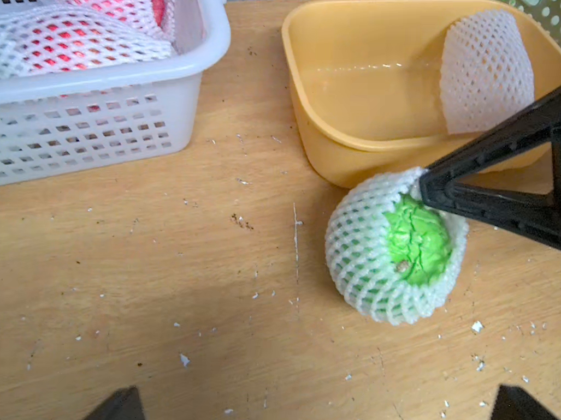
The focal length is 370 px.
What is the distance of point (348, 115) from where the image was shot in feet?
1.063

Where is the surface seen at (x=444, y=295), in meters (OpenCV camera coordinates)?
(0.089, 0.043, 0.193)

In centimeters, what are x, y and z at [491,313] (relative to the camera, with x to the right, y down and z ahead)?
(14.7, 6.7, 24.5)

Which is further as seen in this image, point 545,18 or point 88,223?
point 545,18

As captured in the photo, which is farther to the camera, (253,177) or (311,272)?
(253,177)

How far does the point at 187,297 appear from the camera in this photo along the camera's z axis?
0.796ft

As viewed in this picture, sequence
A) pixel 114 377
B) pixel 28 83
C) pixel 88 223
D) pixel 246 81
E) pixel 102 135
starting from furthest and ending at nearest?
pixel 246 81, pixel 88 223, pixel 102 135, pixel 114 377, pixel 28 83

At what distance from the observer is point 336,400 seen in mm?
216

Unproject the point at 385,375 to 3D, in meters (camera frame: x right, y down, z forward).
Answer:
(0.065, 0.095, 0.223)

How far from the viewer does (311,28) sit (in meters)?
0.312

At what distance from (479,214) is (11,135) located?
0.258m

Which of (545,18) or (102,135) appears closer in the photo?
(102,135)

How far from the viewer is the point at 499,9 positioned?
1.076 ft

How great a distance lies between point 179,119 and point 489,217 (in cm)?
19.7

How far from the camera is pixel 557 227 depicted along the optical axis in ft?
0.465

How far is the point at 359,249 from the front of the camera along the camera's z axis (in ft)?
0.630

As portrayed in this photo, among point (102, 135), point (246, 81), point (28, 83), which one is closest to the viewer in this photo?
point (28, 83)

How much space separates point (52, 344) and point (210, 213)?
118mm

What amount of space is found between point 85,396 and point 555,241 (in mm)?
246

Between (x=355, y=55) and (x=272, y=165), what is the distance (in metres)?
0.139

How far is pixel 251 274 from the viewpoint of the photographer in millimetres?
252

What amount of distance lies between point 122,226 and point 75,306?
0.055 metres

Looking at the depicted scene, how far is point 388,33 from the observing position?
335mm
